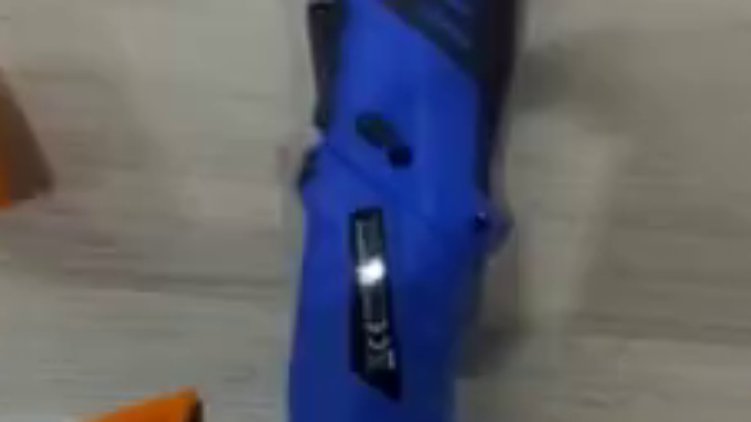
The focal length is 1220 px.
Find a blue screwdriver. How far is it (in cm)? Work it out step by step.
Location: (417, 18)
Endpoints: (304, 201), (500, 211)
Apparent span = sqrt((500 - 304)^2 + (211 - 201)^2) = 196 px
True span: about 5.3 cm
Depth = focal length * true span / apparent span = 1220 * 5.3 / 196 = 33.0 cm
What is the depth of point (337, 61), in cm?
32.2
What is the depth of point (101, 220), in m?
0.361
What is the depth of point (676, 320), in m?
0.364
